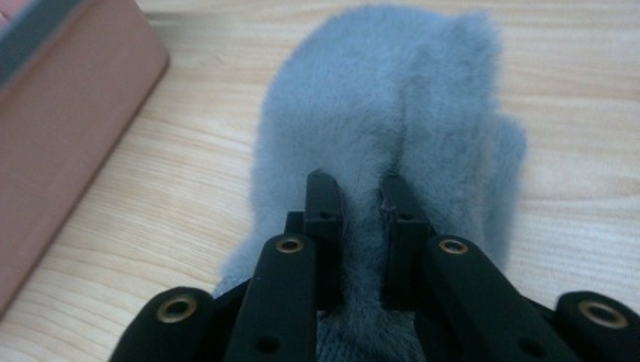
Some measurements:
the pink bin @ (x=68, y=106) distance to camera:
19.4 centimetres
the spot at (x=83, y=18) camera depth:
19.1 centimetres
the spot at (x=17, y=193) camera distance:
17.7 centimetres
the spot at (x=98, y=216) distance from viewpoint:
20.5 centimetres
